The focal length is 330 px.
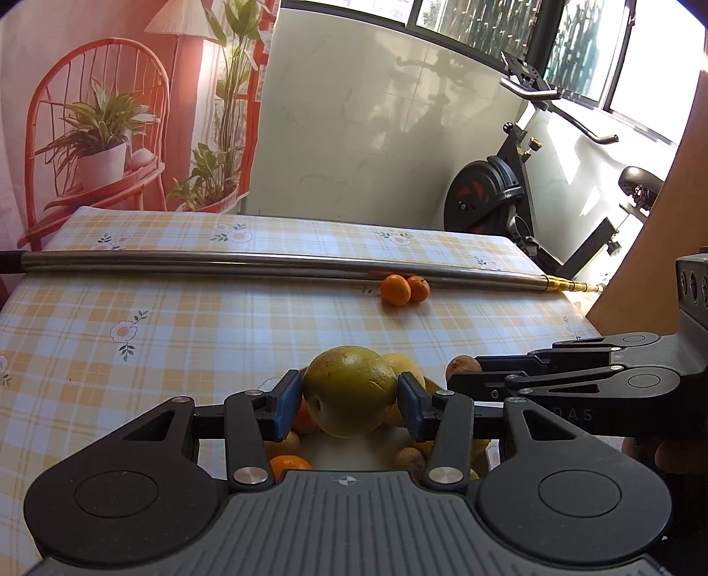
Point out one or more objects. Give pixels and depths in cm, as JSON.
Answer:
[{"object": "citrus", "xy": [349, 390], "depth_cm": 13.3}]

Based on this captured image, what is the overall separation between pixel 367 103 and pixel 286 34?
47.9 cm

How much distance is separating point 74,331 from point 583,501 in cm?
40.3

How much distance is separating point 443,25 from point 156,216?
1.650 metres

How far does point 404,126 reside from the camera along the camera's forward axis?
1392 mm

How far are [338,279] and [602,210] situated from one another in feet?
3.949

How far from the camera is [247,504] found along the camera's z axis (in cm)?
5.0

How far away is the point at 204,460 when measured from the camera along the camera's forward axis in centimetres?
21.6

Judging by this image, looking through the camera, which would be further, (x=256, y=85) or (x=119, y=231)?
(x=256, y=85)

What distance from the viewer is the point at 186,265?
0.363m

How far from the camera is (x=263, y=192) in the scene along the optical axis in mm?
1428

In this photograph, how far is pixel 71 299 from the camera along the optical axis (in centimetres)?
29.0

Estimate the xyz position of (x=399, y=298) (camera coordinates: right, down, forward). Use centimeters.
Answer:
(6.3, -0.2, 40.7)

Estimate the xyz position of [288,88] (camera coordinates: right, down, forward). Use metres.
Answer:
(-0.246, -0.873, 1.155)

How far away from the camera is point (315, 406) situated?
0.139 m

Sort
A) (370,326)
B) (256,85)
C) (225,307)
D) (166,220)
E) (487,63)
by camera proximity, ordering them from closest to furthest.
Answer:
(225,307)
(370,326)
(166,220)
(256,85)
(487,63)

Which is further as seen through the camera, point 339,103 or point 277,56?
point 339,103

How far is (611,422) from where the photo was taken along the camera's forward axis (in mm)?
103
